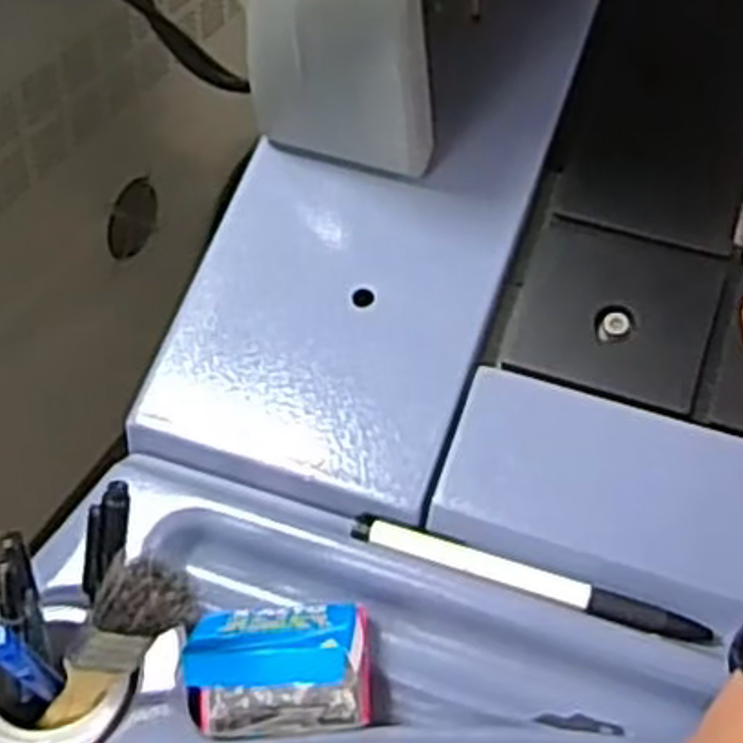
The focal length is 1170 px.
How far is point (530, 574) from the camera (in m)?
0.435
